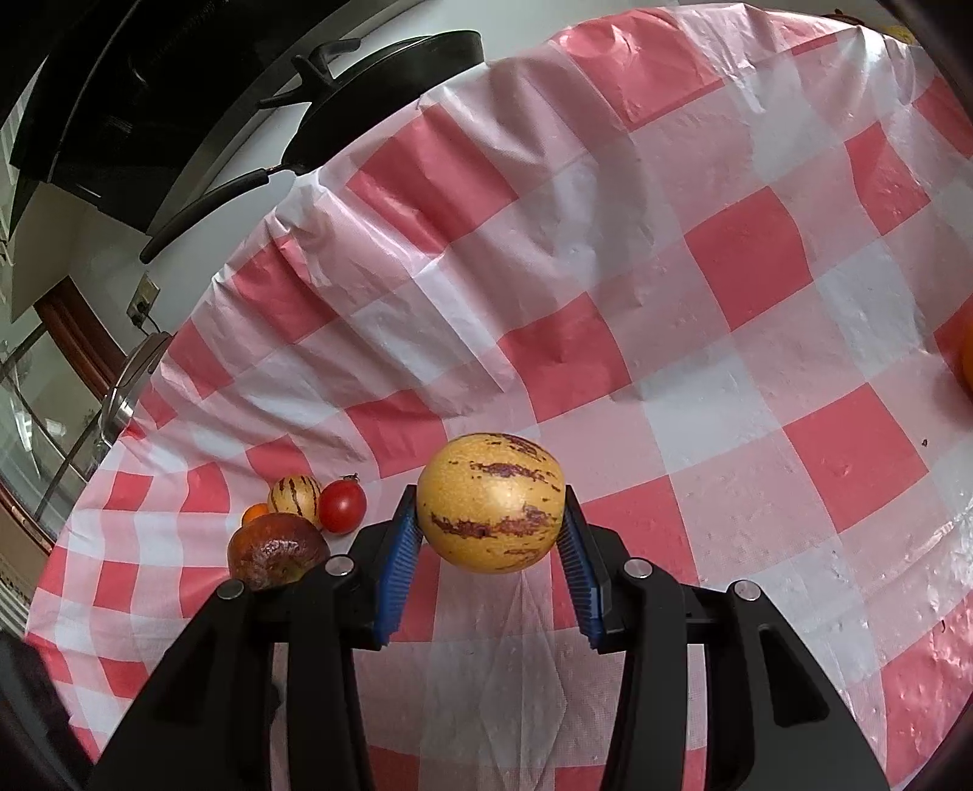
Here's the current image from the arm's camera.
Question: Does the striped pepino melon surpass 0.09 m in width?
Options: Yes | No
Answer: No

